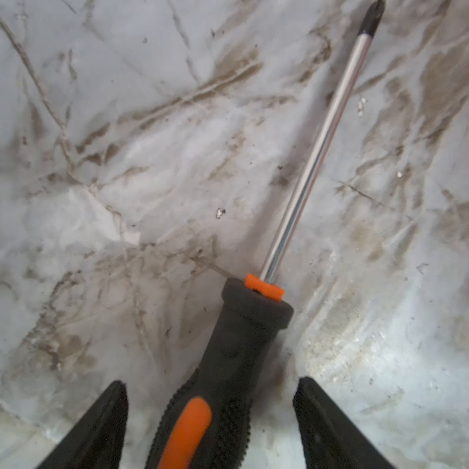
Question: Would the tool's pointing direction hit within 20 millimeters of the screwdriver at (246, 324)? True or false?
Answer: false

